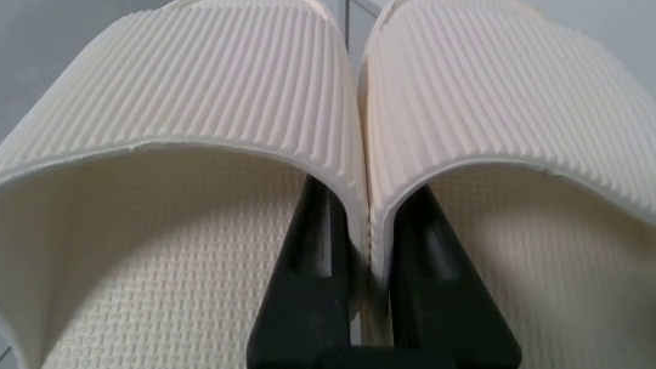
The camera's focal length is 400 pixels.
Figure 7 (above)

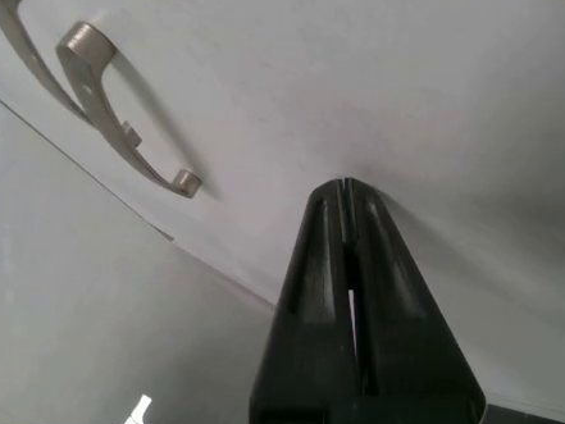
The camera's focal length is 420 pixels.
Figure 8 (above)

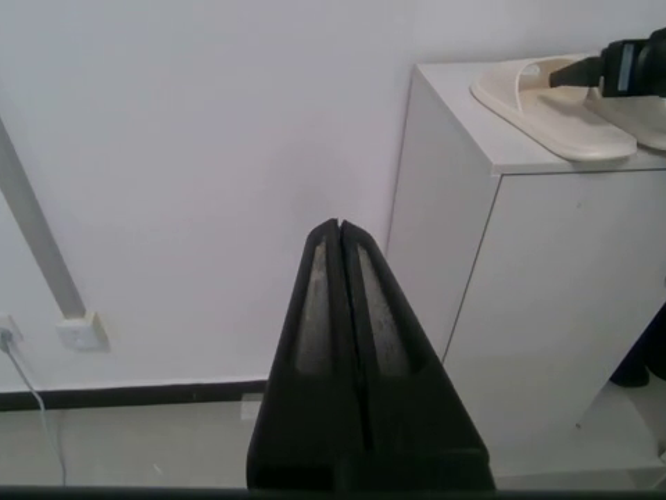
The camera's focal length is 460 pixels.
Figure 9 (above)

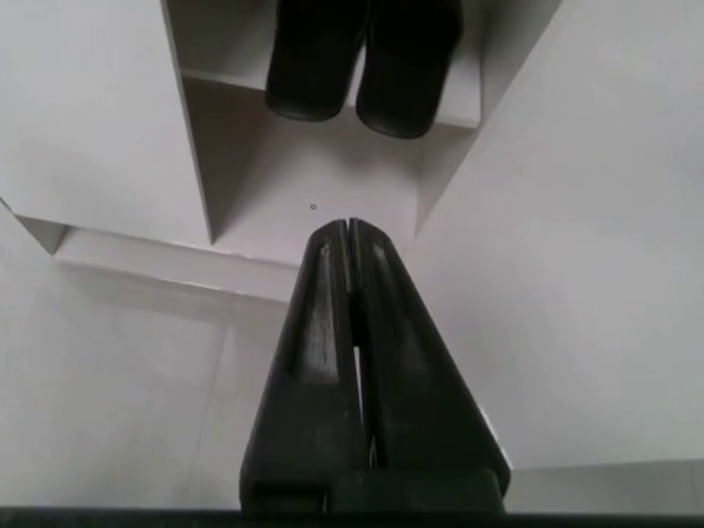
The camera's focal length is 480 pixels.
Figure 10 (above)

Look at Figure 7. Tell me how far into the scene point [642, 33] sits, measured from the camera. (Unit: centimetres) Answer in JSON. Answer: {"result_cm": 33.0}
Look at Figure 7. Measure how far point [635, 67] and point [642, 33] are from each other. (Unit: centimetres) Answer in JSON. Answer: {"result_cm": 4.2}
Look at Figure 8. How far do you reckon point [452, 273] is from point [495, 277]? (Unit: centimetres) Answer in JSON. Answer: {"result_cm": 2.4}
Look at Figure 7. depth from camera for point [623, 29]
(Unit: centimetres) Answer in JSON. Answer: {"result_cm": 33.3}
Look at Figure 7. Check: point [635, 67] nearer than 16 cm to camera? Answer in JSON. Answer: {"result": false}
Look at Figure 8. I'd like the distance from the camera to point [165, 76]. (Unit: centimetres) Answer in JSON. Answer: {"result_cm": 21.1}
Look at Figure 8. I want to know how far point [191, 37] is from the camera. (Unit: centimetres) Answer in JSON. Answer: {"result_cm": 17.1}
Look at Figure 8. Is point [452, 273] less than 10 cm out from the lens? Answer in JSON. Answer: {"result": false}
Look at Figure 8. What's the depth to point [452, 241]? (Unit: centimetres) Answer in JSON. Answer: {"result_cm": 18.8}
